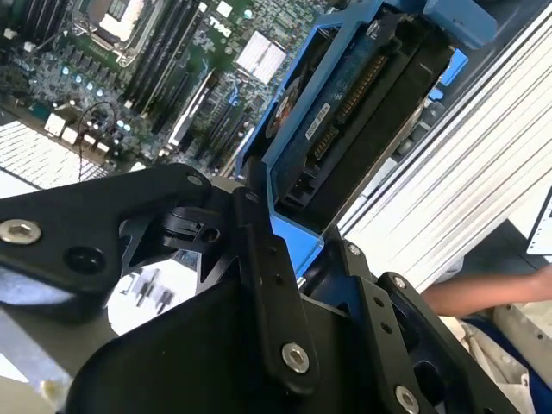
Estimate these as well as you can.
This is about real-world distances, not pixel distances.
Measure how far the spot at (x=418, y=21) and the spot at (x=363, y=296) are from each other.
approx. 3.5 inches
Given the spot at (x=536, y=88) and the spot at (x=106, y=266), return the one farther from the camera.
the spot at (x=536, y=88)
Ranking the spot at (x=192, y=235) and the spot at (x=131, y=154) by distance from the camera, which comes out farther?
the spot at (x=131, y=154)
If you measured from the camera, how much farther would the spot at (x=363, y=296) be than the spot at (x=231, y=400)?
approx. 1.2 inches
Estimate the distance between the camera and the spot at (x=418, y=21).
approx. 4.3 inches
I need the actual distance from the spot at (x=536, y=88) to the spot at (x=131, y=154), not the on-screen one.
approx. 21.1 inches
